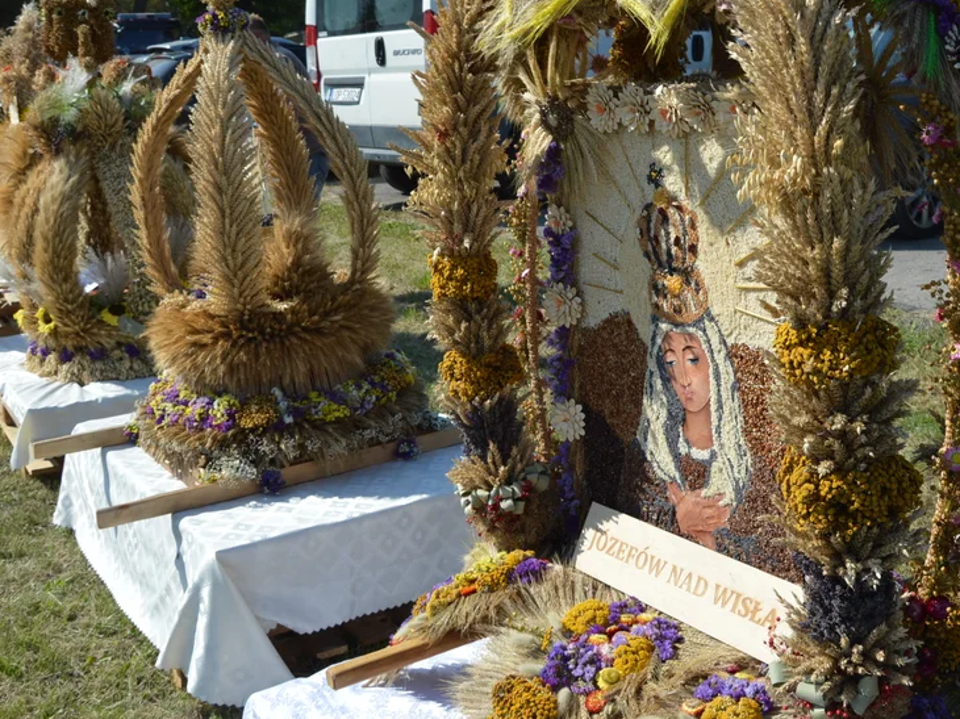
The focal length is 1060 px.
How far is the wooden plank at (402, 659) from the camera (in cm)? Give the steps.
Endpoints: (329, 686), (474, 635)
True span ≈ 35.5 cm
Apparent span = sqrt((474 - 329)^2 + (686 - 635)^2) = 154 px
Distance = focal length * true span / apparent span = 1060 * 35.5 / 154 = 244.4 cm
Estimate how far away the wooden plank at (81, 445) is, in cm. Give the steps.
Endpoints: (32, 452), (128, 433)
True span ≈ 35.7 cm
Apparent span = sqrt((128 - 32)^2 + (452 - 433)^2) = 98 px
Distance = focal length * true span / apparent span = 1060 * 35.7 / 98 = 386.1 cm
